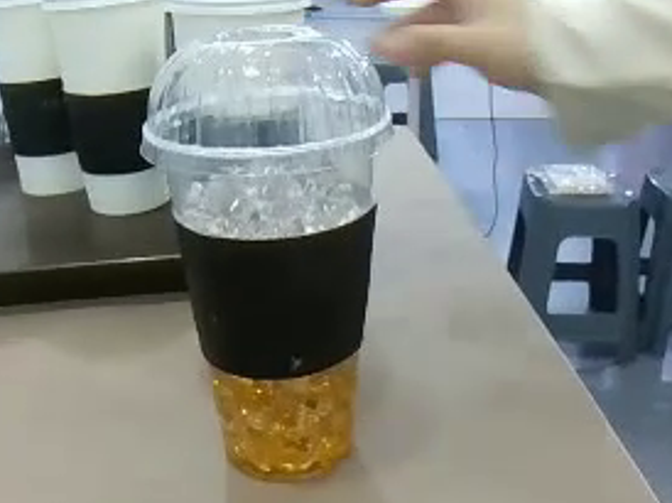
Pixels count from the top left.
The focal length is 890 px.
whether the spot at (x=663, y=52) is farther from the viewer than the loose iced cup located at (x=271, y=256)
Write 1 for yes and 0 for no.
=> 1
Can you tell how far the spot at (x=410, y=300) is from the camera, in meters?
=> roughly 0.511 meters
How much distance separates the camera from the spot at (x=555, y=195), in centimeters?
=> roughly 204.0 centimeters
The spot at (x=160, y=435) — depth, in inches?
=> roughly 15.4 inches
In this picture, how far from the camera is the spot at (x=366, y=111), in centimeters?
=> roughly 30.4 centimeters
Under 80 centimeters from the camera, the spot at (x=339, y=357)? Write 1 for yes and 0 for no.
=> 1
